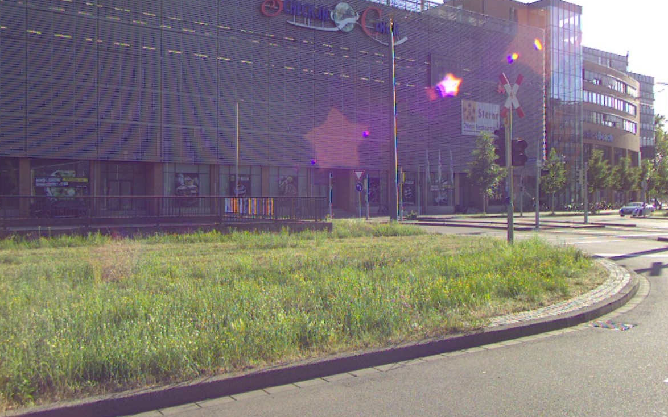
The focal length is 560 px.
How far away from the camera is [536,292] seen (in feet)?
28.5

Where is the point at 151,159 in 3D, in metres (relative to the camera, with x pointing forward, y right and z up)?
(45.87, -15.53, 4.01)

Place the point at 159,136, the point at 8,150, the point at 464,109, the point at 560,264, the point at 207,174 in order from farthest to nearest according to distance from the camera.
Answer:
the point at 464,109, the point at 207,174, the point at 159,136, the point at 8,150, the point at 560,264

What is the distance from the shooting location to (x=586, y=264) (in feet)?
40.5

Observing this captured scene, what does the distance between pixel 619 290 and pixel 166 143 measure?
136 feet

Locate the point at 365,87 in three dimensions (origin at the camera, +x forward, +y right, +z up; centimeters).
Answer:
(6001, 311, 1232)

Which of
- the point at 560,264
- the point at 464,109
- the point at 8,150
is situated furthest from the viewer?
the point at 464,109

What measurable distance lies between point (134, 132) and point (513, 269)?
40100 millimetres

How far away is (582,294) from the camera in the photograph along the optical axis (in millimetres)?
8795

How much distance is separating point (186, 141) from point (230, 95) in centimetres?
597

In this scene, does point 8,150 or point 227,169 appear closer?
point 8,150

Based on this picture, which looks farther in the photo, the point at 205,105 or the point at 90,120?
the point at 205,105

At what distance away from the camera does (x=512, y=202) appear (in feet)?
249

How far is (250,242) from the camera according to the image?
1637 centimetres

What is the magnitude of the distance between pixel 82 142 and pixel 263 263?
36502 mm

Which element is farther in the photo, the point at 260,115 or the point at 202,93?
the point at 260,115

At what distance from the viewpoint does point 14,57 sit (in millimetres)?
38712

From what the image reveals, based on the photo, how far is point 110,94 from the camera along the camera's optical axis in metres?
42.8

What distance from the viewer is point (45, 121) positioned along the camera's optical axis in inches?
1573

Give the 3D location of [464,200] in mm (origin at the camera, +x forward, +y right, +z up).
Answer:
(74251, 16241, 1032)

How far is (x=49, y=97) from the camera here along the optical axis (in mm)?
39852

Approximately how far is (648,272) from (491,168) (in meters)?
46.6

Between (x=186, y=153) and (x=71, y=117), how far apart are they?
10018 millimetres
